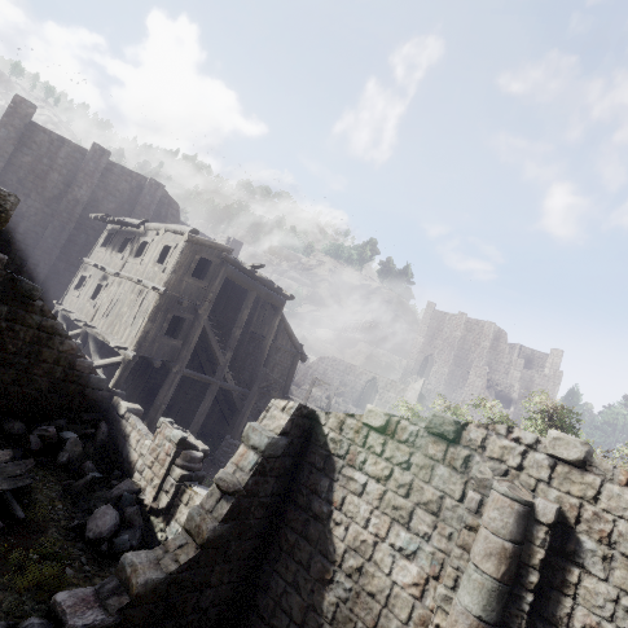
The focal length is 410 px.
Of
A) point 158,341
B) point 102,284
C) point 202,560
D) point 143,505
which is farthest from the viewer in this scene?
point 102,284

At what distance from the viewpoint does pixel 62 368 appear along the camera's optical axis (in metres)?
14.7

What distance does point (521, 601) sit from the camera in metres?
7.05

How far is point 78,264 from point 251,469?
2555 cm

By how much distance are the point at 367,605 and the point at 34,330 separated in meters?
12.6

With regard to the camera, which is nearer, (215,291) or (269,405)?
(269,405)

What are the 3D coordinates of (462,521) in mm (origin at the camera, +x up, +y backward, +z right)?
(-3677, -7865, 2665)

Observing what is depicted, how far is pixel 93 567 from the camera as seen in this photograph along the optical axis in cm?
1005

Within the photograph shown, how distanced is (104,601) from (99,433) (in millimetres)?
8080

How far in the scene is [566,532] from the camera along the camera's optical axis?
7216mm

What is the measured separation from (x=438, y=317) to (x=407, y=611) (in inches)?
2446

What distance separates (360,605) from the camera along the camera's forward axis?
28.5ft

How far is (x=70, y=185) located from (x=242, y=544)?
27001 mm

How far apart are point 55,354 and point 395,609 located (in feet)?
42.0

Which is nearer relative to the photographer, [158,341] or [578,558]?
[578,558]

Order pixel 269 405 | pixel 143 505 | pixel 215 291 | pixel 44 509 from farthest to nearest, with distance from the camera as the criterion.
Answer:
pixel 215 291 → pixel 143 505 → pixel 44 509 → pixel 269 405

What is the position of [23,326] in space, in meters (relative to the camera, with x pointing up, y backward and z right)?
(-0.39, -13.45, -9.49)

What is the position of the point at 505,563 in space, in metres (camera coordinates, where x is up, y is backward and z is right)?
(-3.96, -7.10, 3.06)

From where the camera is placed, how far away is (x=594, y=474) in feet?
23.7

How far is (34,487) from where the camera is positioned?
38.3ft

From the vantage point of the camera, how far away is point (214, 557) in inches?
359

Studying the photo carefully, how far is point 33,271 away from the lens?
88.3ft

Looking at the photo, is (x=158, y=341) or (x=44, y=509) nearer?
(x=44, y=509)
